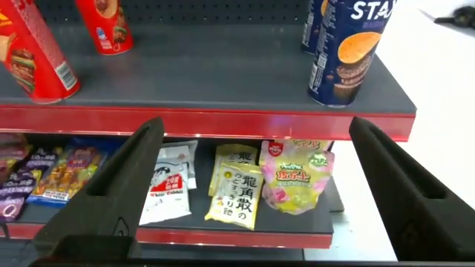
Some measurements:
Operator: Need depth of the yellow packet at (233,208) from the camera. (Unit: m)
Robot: 0.666m.
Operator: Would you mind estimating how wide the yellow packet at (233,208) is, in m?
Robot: 0.119m.
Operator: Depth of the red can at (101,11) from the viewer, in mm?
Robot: 395mm.
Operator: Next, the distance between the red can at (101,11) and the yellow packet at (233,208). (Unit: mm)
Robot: 532mm.
